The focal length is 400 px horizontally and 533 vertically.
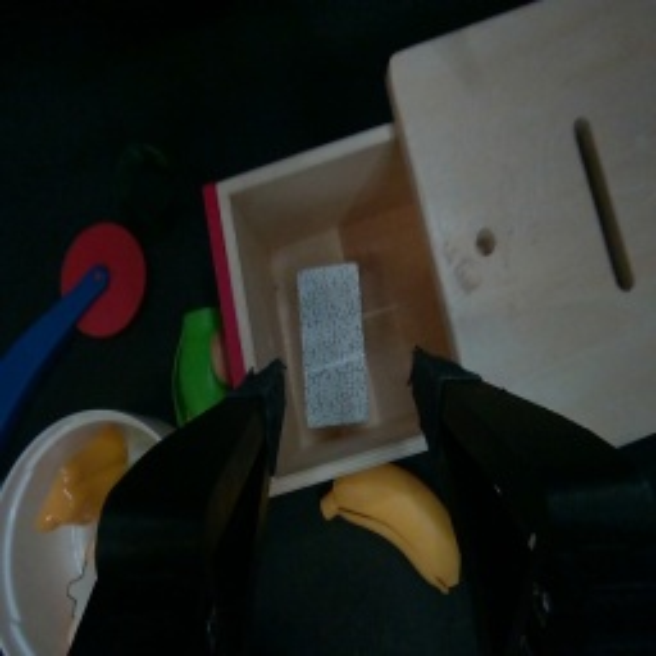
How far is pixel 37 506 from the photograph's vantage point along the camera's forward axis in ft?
0.749

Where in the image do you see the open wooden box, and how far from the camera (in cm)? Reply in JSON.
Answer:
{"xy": [401, 278], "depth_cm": 27.9}

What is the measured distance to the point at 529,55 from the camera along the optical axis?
0.588ft

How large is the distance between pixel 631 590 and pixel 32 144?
0.381m

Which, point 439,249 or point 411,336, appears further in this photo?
point 411,336

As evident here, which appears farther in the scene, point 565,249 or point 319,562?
point 319,562

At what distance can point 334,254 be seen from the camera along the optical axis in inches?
11.08

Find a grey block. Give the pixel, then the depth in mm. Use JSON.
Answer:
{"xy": [331, 342], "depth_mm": 242}

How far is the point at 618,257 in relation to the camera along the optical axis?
17.1 centimetres

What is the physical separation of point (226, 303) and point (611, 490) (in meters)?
0.161

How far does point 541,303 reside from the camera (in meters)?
0.167

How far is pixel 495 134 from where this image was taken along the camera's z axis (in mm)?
175

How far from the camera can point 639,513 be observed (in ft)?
0.232

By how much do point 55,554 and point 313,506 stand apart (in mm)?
159

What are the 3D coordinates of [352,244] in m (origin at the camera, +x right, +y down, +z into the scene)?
(0.018, -0.044, 0.282)

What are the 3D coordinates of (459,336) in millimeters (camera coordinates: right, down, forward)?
(55, 3, 167)

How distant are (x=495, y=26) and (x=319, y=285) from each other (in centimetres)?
13.3

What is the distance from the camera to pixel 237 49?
0.998ft

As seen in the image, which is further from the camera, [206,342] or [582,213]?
[206,342]
